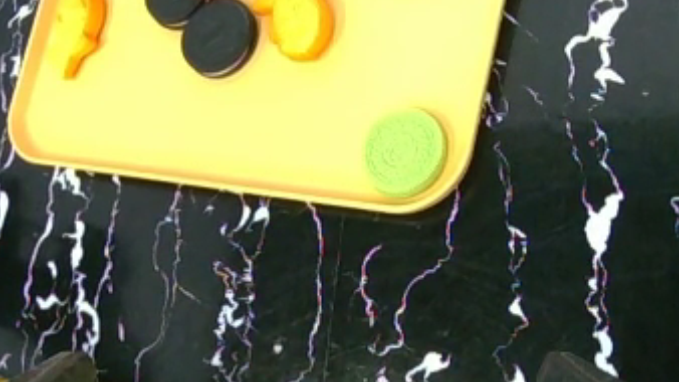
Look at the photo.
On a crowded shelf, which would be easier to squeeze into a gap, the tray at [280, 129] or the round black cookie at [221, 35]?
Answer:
the round black cookie
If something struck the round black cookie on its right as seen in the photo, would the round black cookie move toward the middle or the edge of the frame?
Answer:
the edge
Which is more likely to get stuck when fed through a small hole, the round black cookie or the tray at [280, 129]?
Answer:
the tray
